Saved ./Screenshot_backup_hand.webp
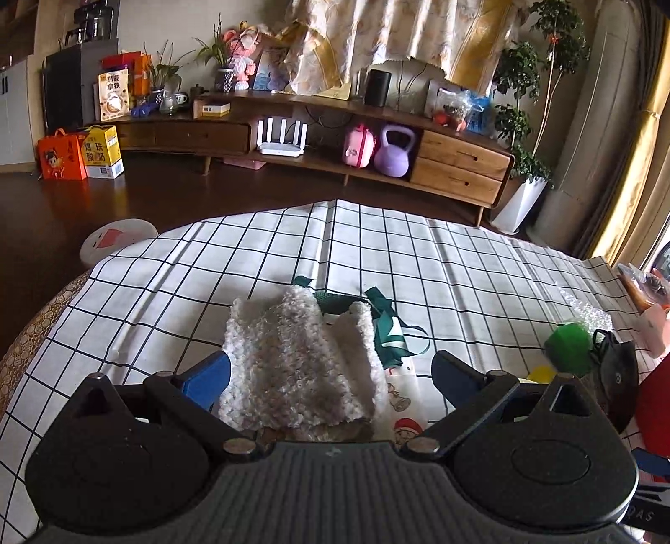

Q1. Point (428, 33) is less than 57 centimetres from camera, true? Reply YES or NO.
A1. NO.

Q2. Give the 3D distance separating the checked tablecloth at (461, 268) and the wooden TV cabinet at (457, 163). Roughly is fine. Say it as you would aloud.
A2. One hundred twenty-seven centimetres.

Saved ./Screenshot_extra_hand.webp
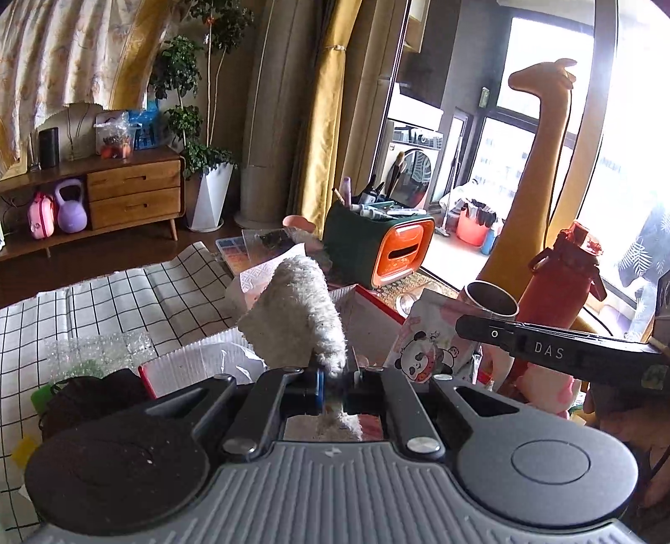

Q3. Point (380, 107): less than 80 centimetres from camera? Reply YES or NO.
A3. NO.

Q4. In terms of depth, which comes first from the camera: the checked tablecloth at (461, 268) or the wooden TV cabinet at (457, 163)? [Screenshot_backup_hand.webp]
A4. The checked tablecloth.

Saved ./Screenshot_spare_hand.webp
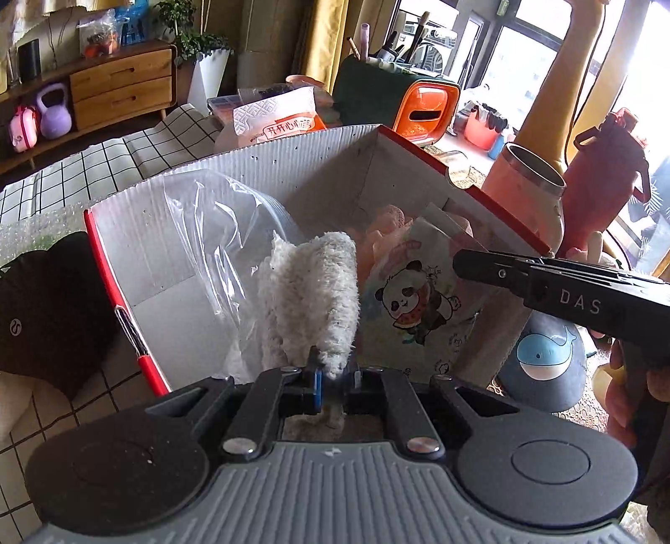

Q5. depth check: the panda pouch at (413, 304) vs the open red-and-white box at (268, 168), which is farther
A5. The open red-and-white box.

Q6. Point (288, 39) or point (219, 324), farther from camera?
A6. Point (288, 39).

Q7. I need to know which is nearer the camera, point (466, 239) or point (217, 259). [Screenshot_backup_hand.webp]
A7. Point (217, 259).

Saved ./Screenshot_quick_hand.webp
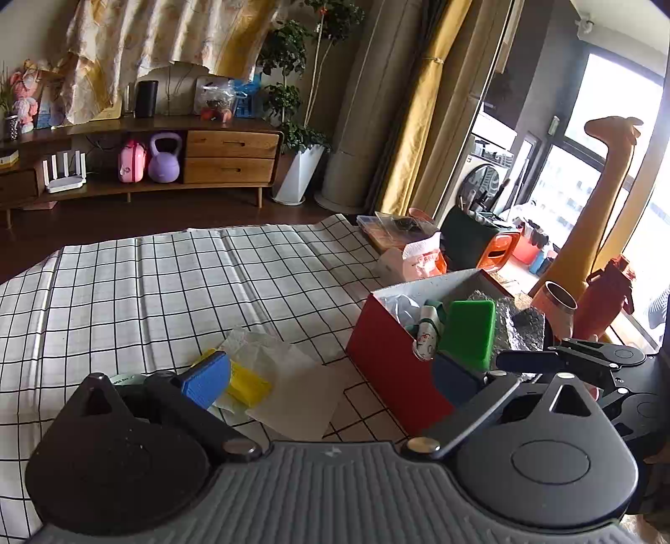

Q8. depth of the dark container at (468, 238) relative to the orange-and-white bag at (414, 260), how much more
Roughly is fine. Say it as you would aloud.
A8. Twelve centimetres.

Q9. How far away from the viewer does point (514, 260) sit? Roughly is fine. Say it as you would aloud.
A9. Two hundred fifty centimetres.

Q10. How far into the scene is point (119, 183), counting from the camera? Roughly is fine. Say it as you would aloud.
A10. One hundred thirty-four centimetres.

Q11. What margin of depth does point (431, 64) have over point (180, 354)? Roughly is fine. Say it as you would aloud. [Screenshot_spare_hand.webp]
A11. One hundred forty-seven centimetres.

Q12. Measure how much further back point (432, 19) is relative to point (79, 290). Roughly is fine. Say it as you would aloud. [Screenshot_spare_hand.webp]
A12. One hundred twenty-one centimetres.

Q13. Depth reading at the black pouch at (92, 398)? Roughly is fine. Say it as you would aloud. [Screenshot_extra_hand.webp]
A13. Twenty-four centimetres.

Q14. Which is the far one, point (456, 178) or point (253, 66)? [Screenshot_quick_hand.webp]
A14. Point (456, 178).

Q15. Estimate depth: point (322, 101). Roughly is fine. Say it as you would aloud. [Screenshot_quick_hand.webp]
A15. One hundred seventy-four centimetres.

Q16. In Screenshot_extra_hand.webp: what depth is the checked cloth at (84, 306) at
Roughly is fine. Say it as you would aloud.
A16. Forty-one centimetres.

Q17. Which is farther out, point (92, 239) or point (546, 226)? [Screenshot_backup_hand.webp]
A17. Point (546, 226).

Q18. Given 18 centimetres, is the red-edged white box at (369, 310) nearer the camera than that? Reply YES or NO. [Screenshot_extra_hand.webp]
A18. NO.

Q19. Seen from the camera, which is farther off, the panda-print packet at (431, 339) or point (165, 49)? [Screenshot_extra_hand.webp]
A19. Point (165, 49).

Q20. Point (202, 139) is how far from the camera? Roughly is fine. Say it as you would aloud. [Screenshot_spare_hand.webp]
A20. Forty centimetres.

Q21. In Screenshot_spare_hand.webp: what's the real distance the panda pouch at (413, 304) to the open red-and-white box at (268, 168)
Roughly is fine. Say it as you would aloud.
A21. Sixteen centimetres.

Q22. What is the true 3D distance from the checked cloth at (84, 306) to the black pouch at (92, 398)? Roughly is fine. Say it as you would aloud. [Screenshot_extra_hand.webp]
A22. Twenty-five centimetres.

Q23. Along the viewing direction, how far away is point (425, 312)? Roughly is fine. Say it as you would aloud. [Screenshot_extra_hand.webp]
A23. Twenty-six centimetres.

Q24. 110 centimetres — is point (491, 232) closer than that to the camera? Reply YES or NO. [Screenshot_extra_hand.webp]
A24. NO.

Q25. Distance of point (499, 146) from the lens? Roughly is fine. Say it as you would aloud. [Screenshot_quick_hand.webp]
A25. Two hundred centimetres.

